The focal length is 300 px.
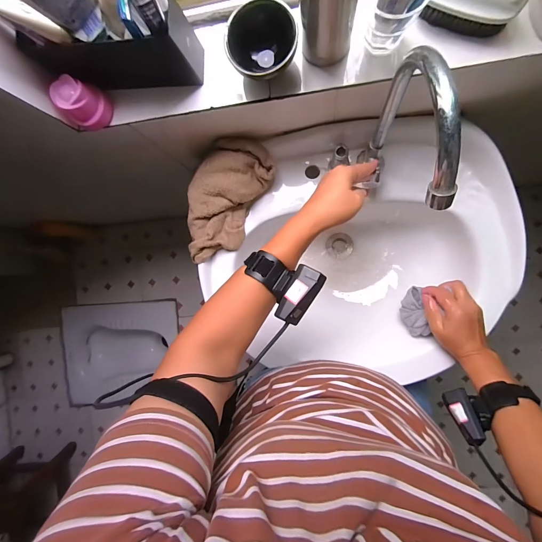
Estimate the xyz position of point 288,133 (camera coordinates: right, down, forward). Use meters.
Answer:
(0.030, -0.234, 0.514)

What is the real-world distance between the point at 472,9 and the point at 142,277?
121.2cm

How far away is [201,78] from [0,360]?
4.784ft

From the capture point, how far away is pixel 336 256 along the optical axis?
681 millimetres

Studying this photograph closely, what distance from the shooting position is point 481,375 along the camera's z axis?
442mm

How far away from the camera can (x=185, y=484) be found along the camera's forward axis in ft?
0.681

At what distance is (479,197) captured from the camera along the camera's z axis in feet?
1.662

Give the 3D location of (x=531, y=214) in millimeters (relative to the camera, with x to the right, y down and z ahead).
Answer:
(1008, -220, 1172)

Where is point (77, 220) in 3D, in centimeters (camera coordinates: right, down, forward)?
(-76.0, -20.0, 118.8)

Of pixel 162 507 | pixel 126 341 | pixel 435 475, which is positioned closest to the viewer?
pixel 162 507

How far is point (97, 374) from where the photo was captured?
1.375m

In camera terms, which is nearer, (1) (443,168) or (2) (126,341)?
(1) (443,168)

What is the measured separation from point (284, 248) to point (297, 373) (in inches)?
8.79

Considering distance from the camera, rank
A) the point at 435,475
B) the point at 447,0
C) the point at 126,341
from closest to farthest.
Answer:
1. the point at 435,475
2. the point at 447,0
3. the point at 126,341

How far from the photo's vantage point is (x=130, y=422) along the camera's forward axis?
0.239 m

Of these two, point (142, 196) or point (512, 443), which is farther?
point (142, 196)

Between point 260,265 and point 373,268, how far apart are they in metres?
0.385

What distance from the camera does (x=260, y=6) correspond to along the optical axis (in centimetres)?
36.1

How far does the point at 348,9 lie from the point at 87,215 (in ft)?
3.964

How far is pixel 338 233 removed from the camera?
0.678m

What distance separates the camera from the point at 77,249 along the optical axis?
1242mm

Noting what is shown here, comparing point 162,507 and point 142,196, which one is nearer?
point 162,507

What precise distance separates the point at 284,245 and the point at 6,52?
0.395 metres
